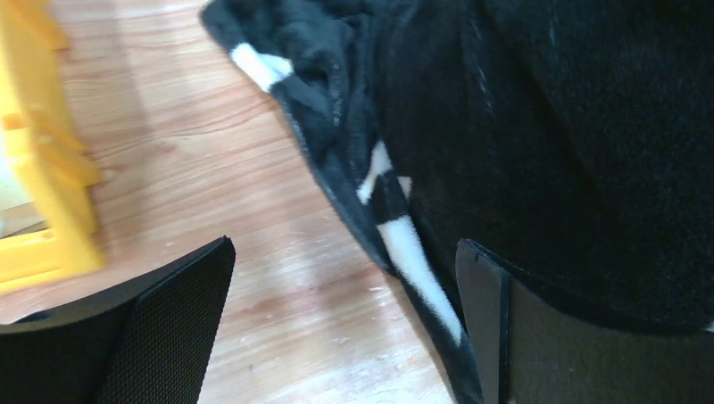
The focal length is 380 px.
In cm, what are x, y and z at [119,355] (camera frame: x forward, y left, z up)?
(7.9, 4.9, -3.2)

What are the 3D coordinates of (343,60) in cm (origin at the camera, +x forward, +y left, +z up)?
(24.1, 0.9, 9.0)

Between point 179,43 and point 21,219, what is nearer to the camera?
point 21,219

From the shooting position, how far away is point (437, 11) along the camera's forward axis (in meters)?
0.176

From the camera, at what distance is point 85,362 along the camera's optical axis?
7.0 centimetres

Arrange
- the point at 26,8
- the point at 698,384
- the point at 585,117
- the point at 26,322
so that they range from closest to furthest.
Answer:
1. the point at 698,384
2. the point at 26,322
3. the point at 585,117
4. the point at 26,8

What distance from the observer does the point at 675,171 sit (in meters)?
0.088

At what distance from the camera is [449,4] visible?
0.555 feet

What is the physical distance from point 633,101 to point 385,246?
6.43 inches

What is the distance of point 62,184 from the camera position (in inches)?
6.79

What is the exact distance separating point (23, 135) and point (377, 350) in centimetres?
20.2

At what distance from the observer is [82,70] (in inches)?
9.25

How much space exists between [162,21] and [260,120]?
9.3 cm

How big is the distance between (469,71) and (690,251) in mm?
96

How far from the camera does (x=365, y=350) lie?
0.230m

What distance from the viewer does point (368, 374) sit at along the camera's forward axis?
0.746 feet

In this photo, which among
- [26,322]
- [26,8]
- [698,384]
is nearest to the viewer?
[698,384]

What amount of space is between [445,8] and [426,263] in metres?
0.129

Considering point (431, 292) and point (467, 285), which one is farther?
point (431, 292)

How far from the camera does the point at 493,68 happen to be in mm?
140

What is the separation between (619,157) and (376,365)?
0.590ft

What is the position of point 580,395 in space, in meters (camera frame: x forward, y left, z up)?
(0.066, -0.039, -0.034)

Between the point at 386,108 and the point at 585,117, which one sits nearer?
the point at 585,117
